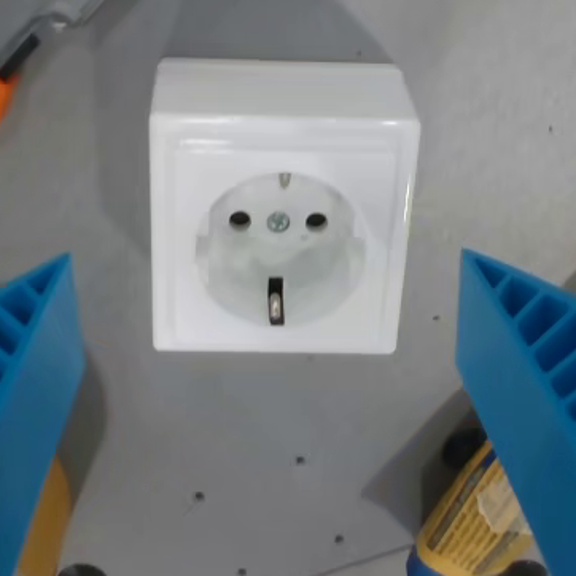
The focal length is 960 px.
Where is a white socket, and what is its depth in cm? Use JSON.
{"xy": [282, 163], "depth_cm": 21.5}
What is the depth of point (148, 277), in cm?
28.1
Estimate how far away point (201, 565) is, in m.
0.334
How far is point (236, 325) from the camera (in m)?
0.232
